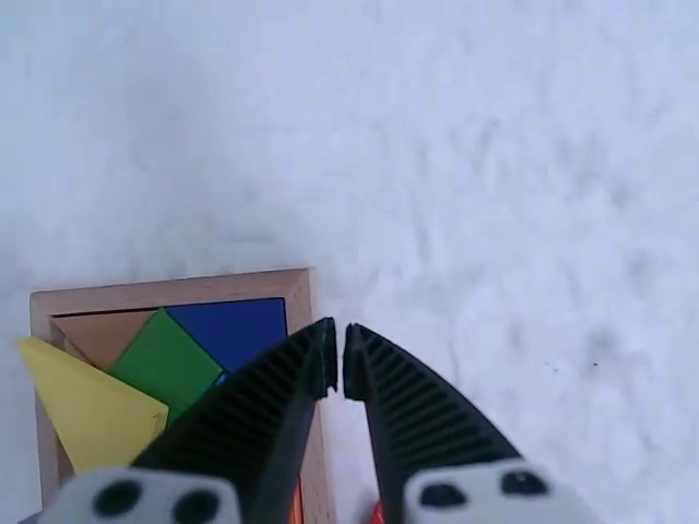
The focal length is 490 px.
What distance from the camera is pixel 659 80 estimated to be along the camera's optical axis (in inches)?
6.34

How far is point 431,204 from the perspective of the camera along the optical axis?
178 mm

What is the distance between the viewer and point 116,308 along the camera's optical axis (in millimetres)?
201

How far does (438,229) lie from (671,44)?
95 millimetres

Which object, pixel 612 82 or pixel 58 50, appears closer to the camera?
pixel 612 82

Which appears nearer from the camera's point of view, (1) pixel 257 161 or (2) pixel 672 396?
(2) pixel 672 396

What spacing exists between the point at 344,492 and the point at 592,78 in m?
0.17

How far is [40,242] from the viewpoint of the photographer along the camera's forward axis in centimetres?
21.9

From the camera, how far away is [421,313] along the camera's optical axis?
179mm

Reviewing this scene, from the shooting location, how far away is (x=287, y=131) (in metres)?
0.19

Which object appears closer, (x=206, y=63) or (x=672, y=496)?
(x=672, y=496)

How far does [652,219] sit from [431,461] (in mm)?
124

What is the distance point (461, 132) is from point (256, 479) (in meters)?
0.14

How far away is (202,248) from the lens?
201mm

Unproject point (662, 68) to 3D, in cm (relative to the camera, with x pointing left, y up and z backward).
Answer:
(-10.3, 6.0, -16.1)

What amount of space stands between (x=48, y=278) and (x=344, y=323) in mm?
134

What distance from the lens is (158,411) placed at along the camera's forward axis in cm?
18.7

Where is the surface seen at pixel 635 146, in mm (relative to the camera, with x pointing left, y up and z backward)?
(-95, 35, -163)

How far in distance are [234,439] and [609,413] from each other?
0.434 feet

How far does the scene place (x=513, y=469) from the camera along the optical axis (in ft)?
0.26

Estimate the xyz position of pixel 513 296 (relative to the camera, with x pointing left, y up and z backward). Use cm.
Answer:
(-5.9, -1.4, -17.1)
